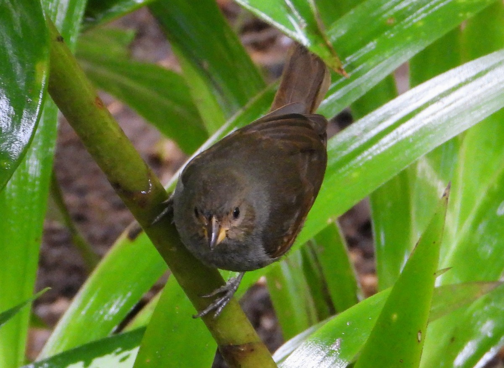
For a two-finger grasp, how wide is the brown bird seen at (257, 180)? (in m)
Approx. 0.041 m.
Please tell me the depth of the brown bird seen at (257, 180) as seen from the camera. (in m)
Approx. 0.287 m.
